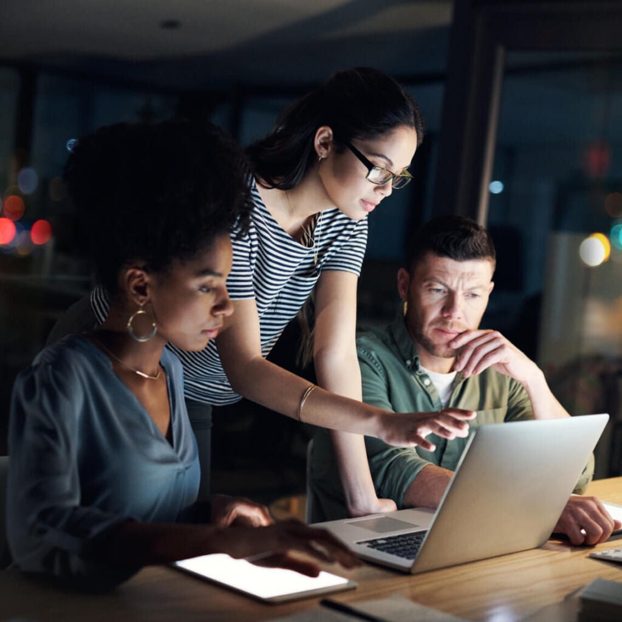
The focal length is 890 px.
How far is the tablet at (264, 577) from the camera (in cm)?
119.7
